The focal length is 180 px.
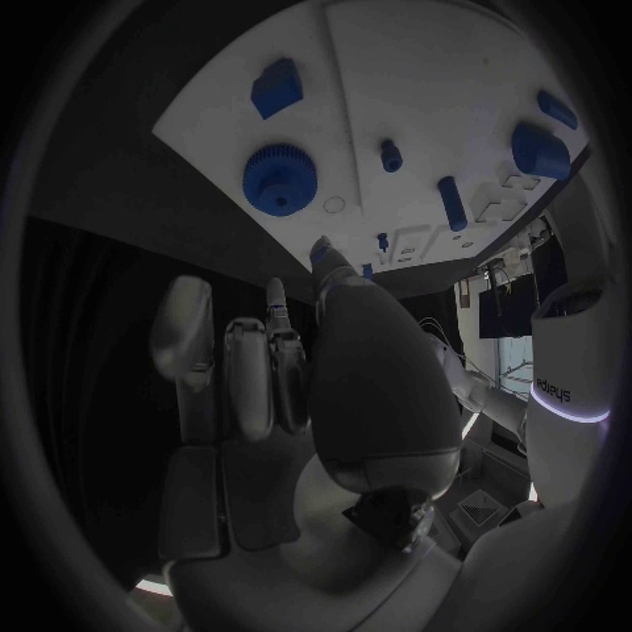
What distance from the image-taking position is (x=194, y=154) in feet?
0.295

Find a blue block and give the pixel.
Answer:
(278, 86)

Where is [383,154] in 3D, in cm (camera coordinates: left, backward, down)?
(-4.6, -8.9, -8.2)

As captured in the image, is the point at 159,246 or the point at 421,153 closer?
the point at 421,153

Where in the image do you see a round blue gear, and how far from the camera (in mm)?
(279, 179), 110 mm

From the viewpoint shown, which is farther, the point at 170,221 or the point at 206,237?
the point at 206,237

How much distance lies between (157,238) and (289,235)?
0.176 metres

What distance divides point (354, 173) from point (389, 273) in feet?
1.002

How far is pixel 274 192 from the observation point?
0.383 feet

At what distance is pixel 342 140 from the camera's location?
0.101 meters

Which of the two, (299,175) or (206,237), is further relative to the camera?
(206,237)

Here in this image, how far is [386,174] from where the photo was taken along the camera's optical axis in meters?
0.116

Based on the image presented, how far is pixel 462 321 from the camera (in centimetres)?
249.0

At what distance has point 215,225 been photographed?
17.9cm

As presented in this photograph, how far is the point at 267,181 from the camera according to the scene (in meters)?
0.111

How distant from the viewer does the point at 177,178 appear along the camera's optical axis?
10.7cm

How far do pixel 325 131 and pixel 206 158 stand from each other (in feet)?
0.287

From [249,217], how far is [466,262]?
0.496 m

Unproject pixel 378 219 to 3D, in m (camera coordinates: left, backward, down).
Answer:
(-0.082, -0.195, -0.094)
